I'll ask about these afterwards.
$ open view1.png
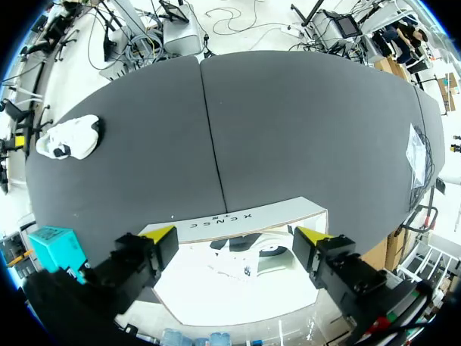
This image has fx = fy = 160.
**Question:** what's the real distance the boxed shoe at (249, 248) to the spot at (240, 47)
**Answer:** 1372 mm

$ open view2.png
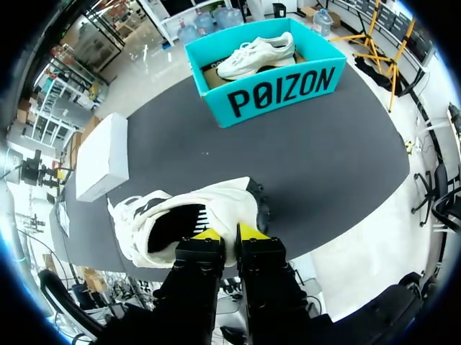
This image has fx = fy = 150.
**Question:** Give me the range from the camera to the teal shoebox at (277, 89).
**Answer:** 326 mm

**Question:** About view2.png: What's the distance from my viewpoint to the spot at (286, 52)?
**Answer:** 364 mm

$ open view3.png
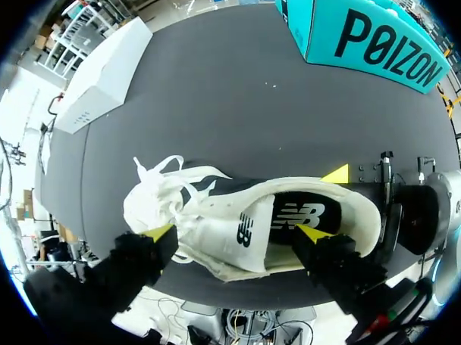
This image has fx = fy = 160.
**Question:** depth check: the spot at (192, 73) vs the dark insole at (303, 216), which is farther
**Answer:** The spot at (192, 73)

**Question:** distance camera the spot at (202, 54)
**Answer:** 255 mm

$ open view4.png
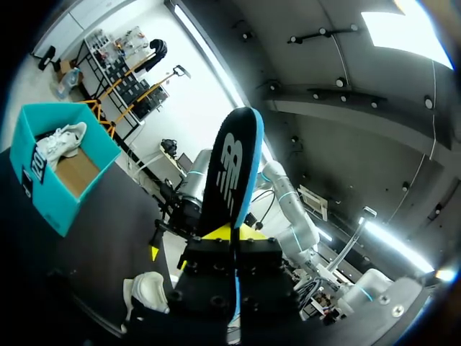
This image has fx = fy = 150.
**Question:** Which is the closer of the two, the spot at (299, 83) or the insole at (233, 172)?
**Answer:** The insole at (233, 172)

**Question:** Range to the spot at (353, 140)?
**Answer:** 2311 mm

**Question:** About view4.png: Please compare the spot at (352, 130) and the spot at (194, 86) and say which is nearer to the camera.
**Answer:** The spot at (352, 130)

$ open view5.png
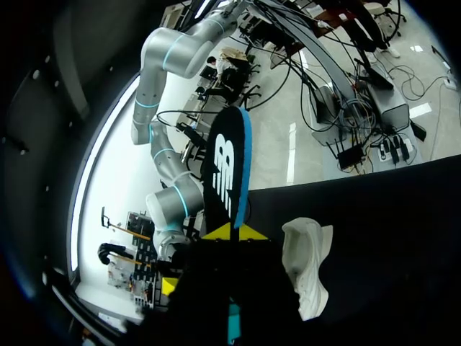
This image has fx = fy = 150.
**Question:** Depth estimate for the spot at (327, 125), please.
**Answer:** 829 mm

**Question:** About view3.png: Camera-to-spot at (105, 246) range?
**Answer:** 261 mm

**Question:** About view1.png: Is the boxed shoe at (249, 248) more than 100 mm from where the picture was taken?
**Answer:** Yes

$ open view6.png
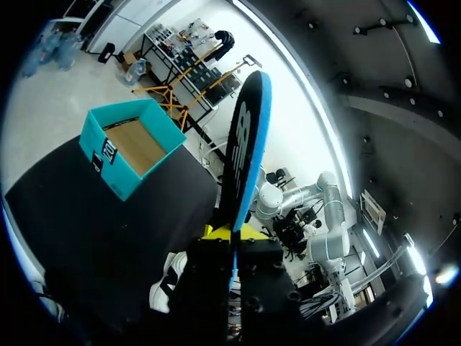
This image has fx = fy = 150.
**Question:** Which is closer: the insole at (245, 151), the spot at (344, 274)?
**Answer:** The insole at (245, 151)

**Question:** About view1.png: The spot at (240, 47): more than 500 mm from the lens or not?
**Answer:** Yes

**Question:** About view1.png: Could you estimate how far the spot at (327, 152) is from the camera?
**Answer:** 335 mm

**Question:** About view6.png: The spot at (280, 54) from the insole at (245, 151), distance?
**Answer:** 3646 mm

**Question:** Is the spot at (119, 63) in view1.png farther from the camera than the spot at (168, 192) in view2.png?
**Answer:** Yes

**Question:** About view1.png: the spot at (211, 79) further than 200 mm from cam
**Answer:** Yes

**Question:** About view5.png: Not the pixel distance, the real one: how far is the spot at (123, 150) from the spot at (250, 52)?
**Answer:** 5212 mm

